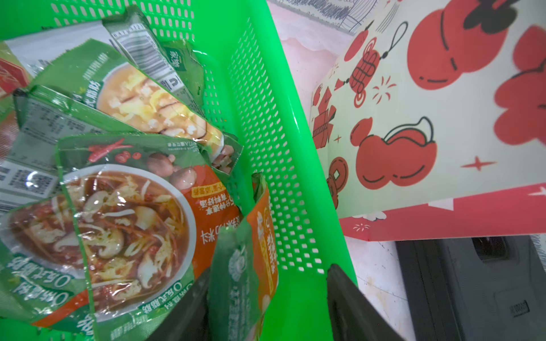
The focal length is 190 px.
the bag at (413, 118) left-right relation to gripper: right
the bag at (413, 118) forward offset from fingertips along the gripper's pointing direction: 6.5 cm
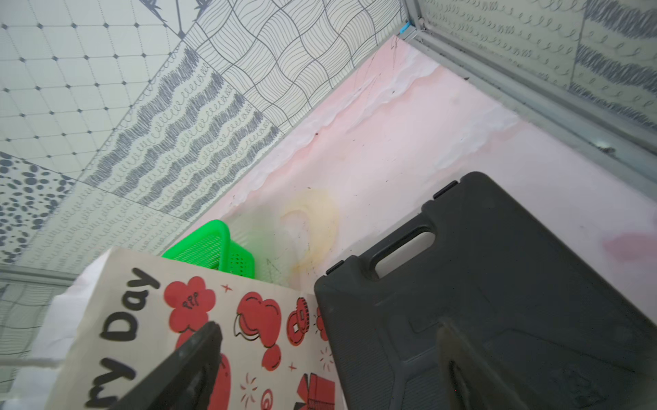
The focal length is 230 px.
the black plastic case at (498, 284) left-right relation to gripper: right
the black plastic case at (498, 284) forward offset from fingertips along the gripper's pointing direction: 7.9 cm
